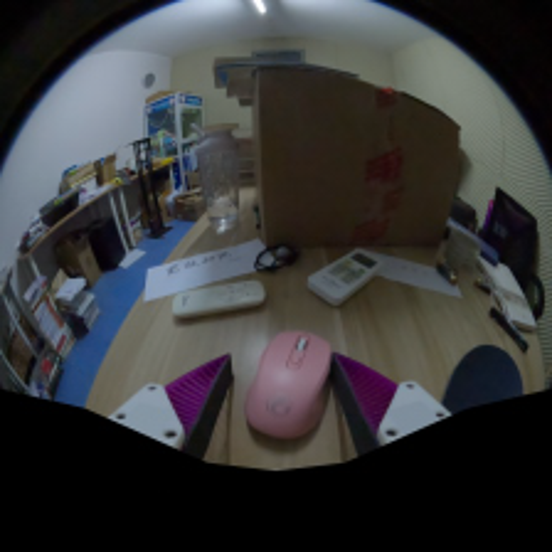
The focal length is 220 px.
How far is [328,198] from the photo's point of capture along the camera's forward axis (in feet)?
1.05

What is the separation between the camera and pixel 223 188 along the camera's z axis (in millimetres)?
393

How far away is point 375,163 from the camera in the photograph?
282mm

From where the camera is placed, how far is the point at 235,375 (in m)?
0.19

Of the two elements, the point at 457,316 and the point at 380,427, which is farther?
the point at 457,316

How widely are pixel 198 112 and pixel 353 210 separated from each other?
371.0 centimetres

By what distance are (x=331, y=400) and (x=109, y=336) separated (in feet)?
4.65

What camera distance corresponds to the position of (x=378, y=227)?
35.8 centimetres

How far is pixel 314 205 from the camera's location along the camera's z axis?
32.8cm

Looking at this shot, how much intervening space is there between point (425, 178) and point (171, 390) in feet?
1.49

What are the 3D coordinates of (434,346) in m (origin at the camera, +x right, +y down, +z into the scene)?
(0.193, 0.086, 0.197)

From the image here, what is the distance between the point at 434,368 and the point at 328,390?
0.13 metres

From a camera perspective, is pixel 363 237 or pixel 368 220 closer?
pixel 368 220

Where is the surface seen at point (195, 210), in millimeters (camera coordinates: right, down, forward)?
(-960, -773, 2372)

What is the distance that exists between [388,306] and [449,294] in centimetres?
13.9

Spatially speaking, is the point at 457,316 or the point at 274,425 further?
the point at 457,316

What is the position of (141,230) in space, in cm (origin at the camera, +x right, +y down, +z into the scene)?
(-160.5, -53.7, 216.7)

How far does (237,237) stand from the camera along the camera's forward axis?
42.2cm

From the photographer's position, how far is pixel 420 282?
296 mm

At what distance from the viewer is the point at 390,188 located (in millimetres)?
309

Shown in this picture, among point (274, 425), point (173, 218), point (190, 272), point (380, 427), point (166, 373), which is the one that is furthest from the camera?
point (173, 218)

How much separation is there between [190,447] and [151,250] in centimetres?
218.3

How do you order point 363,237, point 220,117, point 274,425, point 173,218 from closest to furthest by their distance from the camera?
point 274,425 < point 363,237 < point 173,218 < point 220,117
